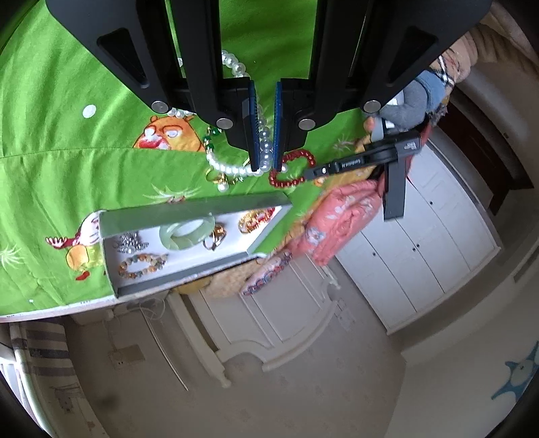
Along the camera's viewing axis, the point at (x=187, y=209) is 22.4 cm out.
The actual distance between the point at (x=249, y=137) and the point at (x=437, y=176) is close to 236.5 cm.
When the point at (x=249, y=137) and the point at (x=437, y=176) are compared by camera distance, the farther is the point at (x=437, y=176).
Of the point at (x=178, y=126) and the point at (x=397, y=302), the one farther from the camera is the point at (x=397, y=302).
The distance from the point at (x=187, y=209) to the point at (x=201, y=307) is 99.4 cm.
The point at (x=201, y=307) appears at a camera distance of 102.7 cm.
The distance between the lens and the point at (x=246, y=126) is 7.8 cm.
